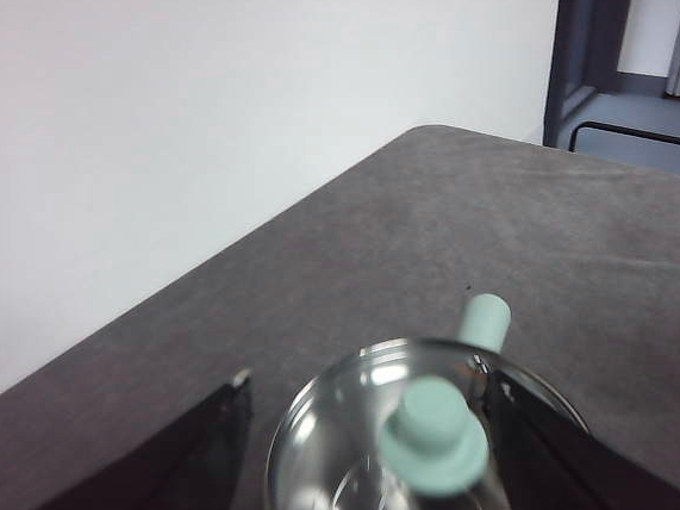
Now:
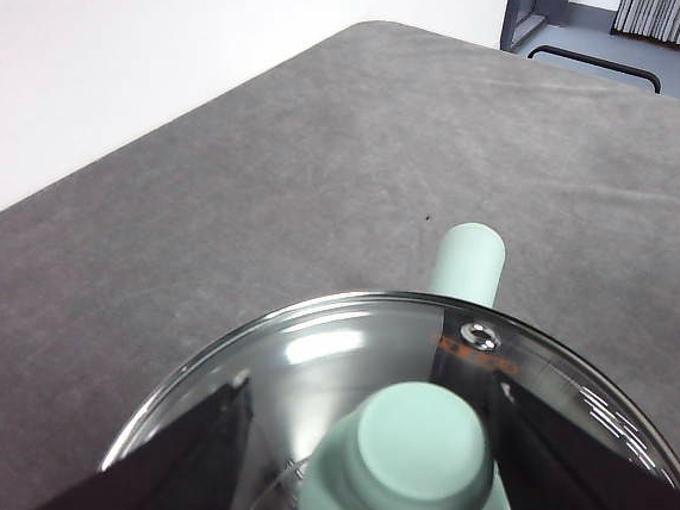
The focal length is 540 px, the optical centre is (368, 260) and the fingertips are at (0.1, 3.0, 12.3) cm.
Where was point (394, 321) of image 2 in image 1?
[431, 357]
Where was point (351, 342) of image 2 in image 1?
[405, 371]
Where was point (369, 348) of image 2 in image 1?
[416, 373]
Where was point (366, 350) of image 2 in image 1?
[414, 374]
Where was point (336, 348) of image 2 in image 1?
[396, 376]
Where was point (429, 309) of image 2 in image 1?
[450, 349]
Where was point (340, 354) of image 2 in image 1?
[399, 379]
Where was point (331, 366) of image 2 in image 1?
[394, 385]
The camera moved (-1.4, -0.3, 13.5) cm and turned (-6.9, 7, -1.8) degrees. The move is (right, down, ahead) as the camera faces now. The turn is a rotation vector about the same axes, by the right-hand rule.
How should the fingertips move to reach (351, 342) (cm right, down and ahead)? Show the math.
In image 1: (405, 371)
Lens distortion: small
With the camera's turn undone = (405, 371) rotated by (6.9, -7, 1.8) degrees = (336, 304)
Shift in y = 304 − 342 = -38 px
Pixels from centre = 304 − 260 = 44 px
Depth = (focal length × move down − pixels from centre × move ahead) / shift = (540 × (-0.3) − 44 × 13.5) / (-38) = (-162 − 594) / (-38) = -756 / (-38) = 19.9 cm
Right of the camera = (x − centre x) × depth / focal length = (351 − 368) × 19.9 / 540 = -0.6 cm
Down from the camera = (y − centre y) × depth / focal length = (342 − 260) × 19.9 / 540 = 3.0 cm
From the fingertips = (right, down, depth) − fingertips = (-0.6, 3.0, 19.9) − (0.1, 3.0, 12.3) = (-0.7, 0.0, 7.6) cm
Between the fingers? no
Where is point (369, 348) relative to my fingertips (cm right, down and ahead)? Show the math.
In image 1: (416, 373)
Lens distortion: small
With the camera's turn undone = (416, 373) rotated by (6.9, -7, 1.8) degrees = (347, 307)
Shift in y = 307 − 348 = -41 px
Pixels from centre = 307 − 260 = 47 px
Depth = (focal length × move down − pixels from centre × move ahead) / shift = (540 × (-0.3) − 47 × 13.5) / (-41) = (-162 − 634.5) / (-41) = -796.5 / (-41) = 19.4 cm
Right of the camera = (x − centre x) × depth / focal length = (369 − 368) × 19.4 / 540 = 0.0 cm
Down from the camera = (y − centre y) × depth / focal length = (348 − 260) × 19.4 / 540 = 3.2 cm
From the fingertips = (right, down, depth) − fingertips = (0.0, 3.2, 19.4) − (0.1, 3.0, 12.3) = (-0.1, 0.2, 7.1) cm
Between the fingers? no
